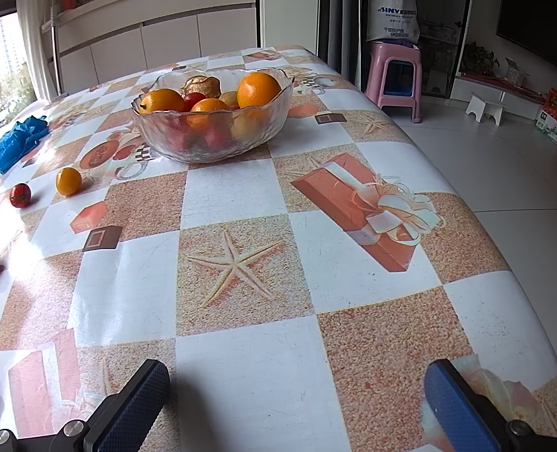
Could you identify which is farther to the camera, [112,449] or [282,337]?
[282,337]

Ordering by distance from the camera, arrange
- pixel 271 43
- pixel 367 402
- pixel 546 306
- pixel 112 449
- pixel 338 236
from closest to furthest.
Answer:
pixel 112 449
pixel 367 402
pixel 338 236
pixel 546 306
pixel 271 43

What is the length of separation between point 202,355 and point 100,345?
0.053 meters

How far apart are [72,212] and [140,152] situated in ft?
0.267

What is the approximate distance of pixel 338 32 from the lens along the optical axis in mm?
1262

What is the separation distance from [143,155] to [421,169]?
0.728 ft

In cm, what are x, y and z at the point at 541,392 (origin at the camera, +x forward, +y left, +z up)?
(8.0, -11.8, -6.8)

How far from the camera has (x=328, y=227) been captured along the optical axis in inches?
6.43

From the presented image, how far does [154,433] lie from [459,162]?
1639 millimetres

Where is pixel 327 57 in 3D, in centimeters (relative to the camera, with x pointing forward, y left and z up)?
(136.2, -23.0, 86.9)

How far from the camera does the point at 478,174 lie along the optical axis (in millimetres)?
1275

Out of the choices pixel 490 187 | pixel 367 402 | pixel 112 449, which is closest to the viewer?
pixel 112 449

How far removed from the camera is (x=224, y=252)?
154 mm

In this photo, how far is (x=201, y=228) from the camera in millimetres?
168

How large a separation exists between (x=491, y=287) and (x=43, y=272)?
0.260 meters

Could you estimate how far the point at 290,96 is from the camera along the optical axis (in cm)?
21.0

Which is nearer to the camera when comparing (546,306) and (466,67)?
(546,306)

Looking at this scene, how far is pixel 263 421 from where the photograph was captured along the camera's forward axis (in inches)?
3.69

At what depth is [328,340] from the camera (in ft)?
0.381

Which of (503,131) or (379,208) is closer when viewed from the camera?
(379,208)

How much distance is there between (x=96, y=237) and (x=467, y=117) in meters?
2.388

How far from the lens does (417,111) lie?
62.08 inches

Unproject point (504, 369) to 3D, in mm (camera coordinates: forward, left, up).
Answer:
(93, -98, -58)
